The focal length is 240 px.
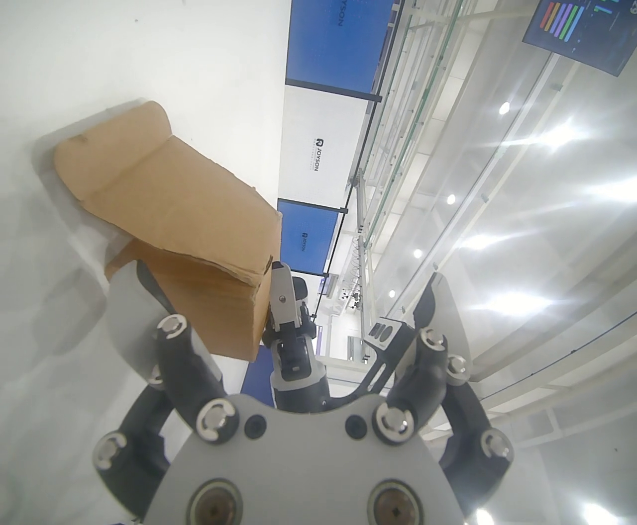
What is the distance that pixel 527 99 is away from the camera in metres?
3.174

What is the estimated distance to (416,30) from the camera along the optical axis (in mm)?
4323

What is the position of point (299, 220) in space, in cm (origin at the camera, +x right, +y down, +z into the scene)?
(-14.1, -62.6, 361.0)

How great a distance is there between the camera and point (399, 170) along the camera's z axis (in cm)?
559.8

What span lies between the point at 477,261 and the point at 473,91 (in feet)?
10.563

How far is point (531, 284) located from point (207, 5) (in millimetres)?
5090

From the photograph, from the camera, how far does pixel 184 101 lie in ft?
0.538

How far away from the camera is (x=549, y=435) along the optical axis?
3341 mm

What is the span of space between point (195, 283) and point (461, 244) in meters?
5.570

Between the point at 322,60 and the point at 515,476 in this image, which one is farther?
the point at 515,476

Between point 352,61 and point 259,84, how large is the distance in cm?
259.5

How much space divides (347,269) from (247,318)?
6.861m

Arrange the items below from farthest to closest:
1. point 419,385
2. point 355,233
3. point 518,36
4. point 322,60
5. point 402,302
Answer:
point 355,233 → point 402,302 → point 518,36 → point 322,60 → point 419,385

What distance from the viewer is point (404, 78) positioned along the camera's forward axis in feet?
15.716

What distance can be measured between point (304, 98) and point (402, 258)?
472.8 centimetres

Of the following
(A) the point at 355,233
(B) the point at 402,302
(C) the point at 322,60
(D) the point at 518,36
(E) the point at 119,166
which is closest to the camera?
(E) the point at 119,166

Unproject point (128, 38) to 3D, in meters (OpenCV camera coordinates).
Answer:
(-0.089, -0.110, 0.105)

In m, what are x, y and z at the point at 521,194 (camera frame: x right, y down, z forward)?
(3.473, -1.116, 3.711)

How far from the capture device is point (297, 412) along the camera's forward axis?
0.209 m

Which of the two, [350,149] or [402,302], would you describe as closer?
[350,149]

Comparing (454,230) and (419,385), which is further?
(454,230)

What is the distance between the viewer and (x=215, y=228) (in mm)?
126

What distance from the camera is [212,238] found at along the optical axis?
0.121 metres
